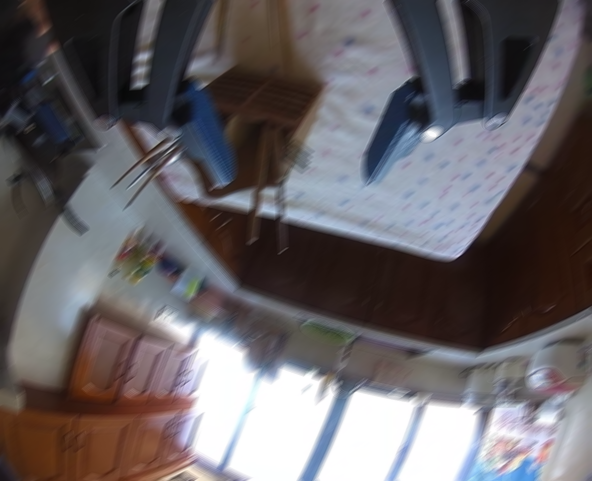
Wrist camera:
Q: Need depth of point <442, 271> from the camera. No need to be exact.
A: Roughly 4 ft
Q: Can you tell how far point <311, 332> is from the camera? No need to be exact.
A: Roughly 5 ft
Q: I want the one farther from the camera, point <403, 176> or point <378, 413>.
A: Point <378, 413>
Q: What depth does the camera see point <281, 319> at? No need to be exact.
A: Roughly 5 ft
